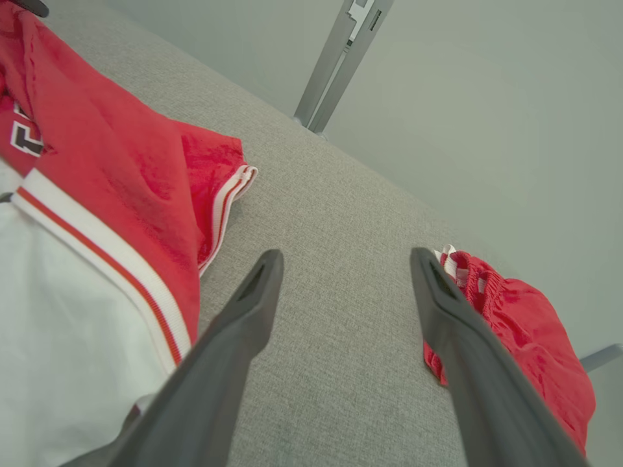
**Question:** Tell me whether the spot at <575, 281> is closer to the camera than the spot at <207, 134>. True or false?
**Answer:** False.

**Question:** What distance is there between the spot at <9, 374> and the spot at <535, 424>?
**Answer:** About 19.8 cm.

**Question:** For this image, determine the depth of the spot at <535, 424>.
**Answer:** About 5.0 cm.

